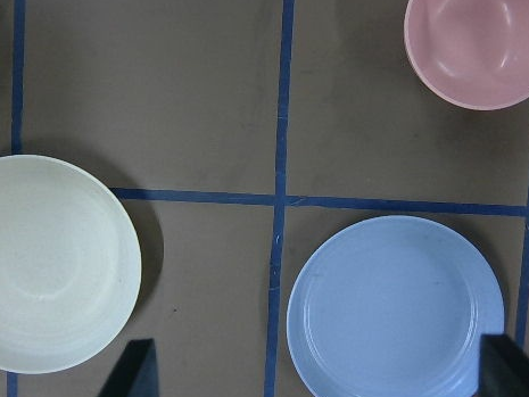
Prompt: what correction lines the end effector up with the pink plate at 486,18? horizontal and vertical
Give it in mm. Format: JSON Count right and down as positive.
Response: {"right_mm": 174, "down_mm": -151}

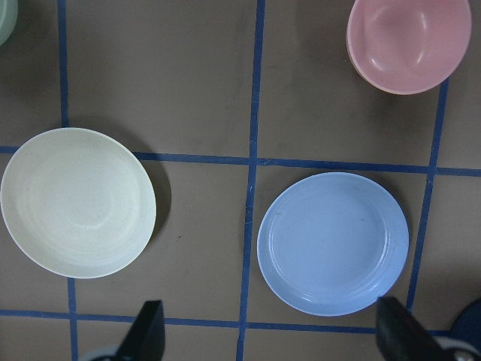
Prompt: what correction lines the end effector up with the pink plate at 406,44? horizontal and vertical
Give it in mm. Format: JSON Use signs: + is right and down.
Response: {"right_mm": 185, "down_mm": -195}

